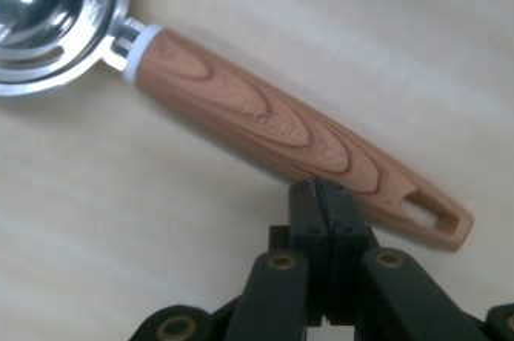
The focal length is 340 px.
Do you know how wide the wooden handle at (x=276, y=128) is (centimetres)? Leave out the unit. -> 2.6
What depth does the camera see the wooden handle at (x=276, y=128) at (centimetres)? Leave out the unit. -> 12.5
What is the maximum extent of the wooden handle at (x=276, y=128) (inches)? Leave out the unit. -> 5.6
